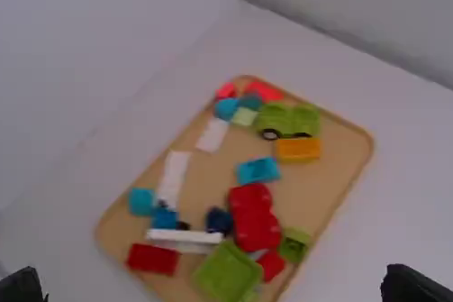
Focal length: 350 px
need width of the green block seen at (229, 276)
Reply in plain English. The real-world width of the green block seen at (229, 276) is close to 7.5 cm.
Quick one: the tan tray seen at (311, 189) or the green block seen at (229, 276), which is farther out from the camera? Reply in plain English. Of the green block seen at (229, 276) and the tan tray seen at (311, 189), the one sitting further away is the tan tray.
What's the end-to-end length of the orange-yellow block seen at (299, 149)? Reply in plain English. A ruler laid along the orange-yellow block seen at (299, 149) would read about 6.5 cm.
